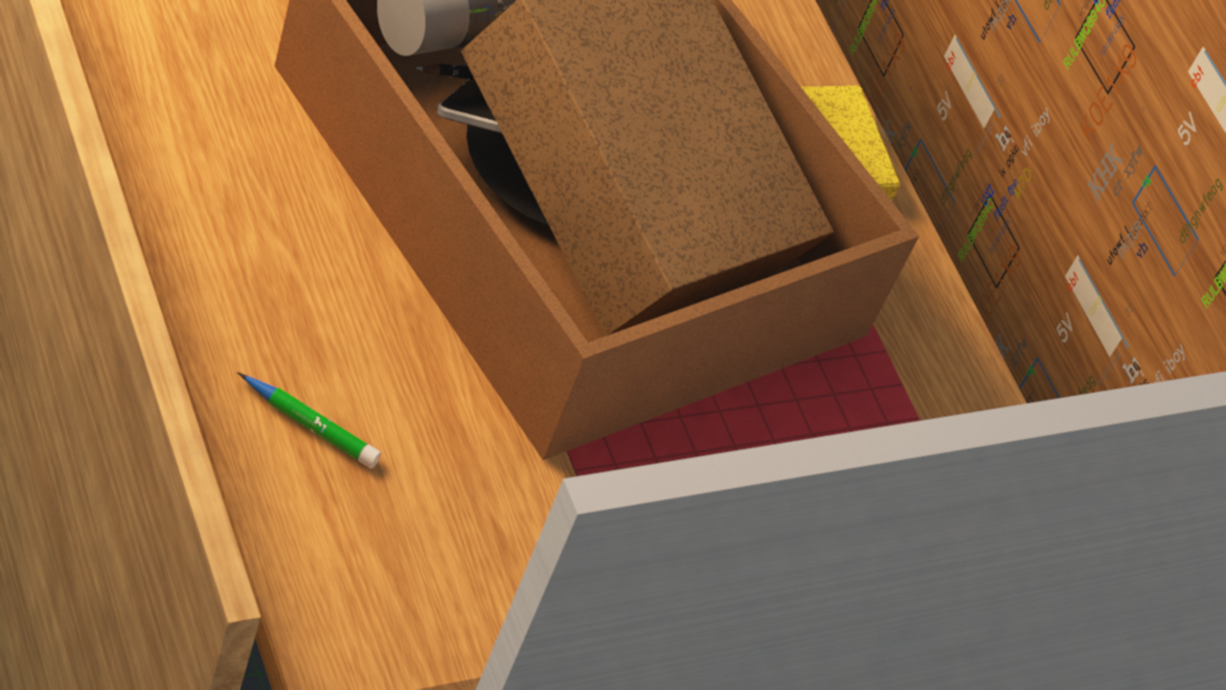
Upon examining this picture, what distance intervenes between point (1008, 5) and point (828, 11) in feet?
1.178

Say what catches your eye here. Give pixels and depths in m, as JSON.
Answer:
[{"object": "box", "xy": [646, 150], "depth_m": 1.945}]

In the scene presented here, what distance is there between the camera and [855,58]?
2.938 meters

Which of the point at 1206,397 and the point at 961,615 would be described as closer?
the point at 1206,397

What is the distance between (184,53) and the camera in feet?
6.823

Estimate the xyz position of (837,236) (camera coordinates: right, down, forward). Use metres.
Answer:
(0.169, -0.082, 2.053)

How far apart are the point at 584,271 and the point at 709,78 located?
179 millimetres

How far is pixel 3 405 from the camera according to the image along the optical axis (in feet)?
6.999

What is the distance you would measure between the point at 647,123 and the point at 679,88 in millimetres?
50

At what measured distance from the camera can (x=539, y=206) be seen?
2055mm

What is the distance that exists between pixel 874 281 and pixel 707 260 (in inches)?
5.64

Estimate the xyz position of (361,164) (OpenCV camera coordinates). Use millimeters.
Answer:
(-187, -134, 2022)

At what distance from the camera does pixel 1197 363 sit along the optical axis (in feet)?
8.027

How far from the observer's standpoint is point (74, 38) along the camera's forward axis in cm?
206.1

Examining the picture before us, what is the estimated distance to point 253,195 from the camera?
6.596 feet

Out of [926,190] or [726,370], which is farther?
[926,190]

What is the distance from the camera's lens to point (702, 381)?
1974 mm
